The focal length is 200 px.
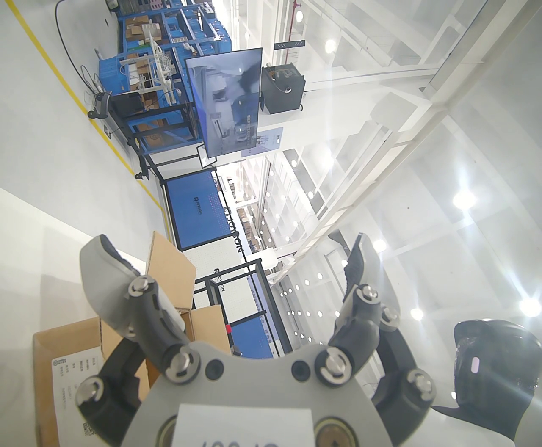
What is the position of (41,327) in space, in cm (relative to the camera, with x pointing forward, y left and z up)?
(27.0, 32.1, -14.9)

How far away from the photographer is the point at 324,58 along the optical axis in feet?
10.74

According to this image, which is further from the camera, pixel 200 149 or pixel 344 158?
pixel 344 158

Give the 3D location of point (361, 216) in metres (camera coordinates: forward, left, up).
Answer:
(5.138, -2.618, 0.272)

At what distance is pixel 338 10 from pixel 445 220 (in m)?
3.94

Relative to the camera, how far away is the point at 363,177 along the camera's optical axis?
418.5cm

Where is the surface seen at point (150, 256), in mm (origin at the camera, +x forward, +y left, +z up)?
(312, 169, -45)

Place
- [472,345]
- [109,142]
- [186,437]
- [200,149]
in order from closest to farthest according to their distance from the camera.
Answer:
[186,437], [472,345], [109,142], [200,149]

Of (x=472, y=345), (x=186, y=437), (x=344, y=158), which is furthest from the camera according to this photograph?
(x=344, y=158)

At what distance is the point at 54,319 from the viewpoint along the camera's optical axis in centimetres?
29.9

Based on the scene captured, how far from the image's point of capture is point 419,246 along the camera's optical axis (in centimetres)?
404.7

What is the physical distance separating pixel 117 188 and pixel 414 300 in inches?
224.93

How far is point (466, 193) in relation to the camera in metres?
3.21

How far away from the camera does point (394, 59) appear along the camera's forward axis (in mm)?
2741

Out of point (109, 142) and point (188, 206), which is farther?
point (188, 206)

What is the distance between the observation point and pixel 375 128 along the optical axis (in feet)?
13.34

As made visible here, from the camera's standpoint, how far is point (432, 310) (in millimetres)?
3978

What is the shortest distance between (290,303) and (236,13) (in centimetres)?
703.6

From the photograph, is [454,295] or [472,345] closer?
[472,345]

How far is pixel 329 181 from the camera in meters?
5.01

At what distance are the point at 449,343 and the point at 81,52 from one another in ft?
23.33

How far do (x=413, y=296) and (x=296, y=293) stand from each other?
3.10m

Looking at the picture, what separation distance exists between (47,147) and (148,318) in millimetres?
1817
